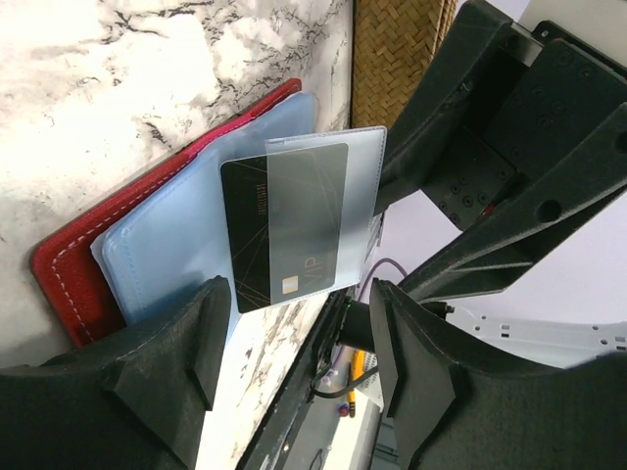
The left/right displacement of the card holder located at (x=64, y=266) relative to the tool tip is 5.4 cm left.
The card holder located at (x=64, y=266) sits 9.1 cm from the camera.
